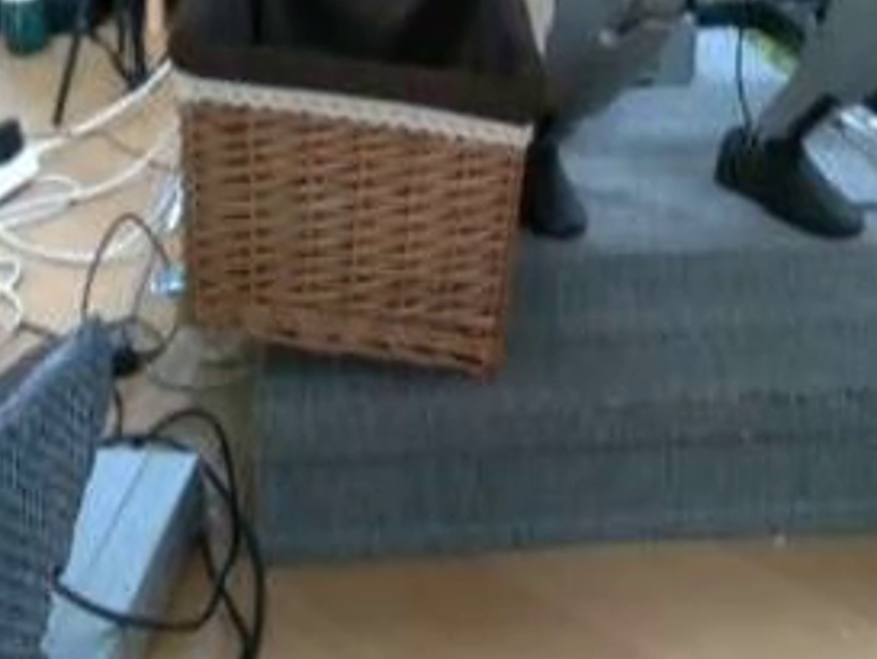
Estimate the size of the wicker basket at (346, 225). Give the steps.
Real size: about 28.5 cm
Opposite edges: (192, 203), (513, 249)
Size in the image = sqrt((513 - 192)^2 + (249 - 203)^2) = 324 px
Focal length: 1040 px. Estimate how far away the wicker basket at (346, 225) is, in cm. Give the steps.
Depth = focal length * real size / size in the image = 1040 * 28.5 / 324 = 91.5 cm
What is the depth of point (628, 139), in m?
1.44
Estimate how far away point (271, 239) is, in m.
0.92
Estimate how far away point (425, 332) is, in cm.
95.7
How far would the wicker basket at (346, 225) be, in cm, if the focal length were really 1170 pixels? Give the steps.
Depth = focal length * real size / size in the image = 1170 * 28.5 / 324 = 102.9 cm
